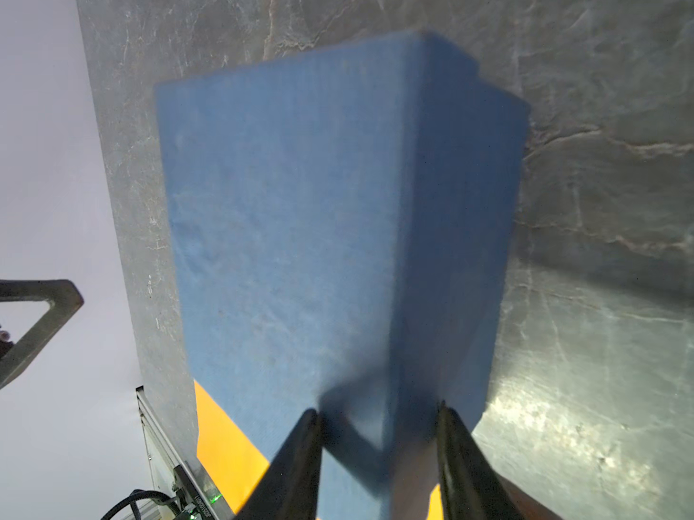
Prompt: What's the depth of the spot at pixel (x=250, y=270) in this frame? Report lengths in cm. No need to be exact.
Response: 11cm

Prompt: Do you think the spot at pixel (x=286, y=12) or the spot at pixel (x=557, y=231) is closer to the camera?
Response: the spot at pixel (x=557, y=231)

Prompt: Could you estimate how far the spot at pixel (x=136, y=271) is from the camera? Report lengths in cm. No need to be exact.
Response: 54cm

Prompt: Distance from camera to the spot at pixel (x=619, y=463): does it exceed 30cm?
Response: no

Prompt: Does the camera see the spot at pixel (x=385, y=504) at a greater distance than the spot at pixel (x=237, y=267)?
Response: no

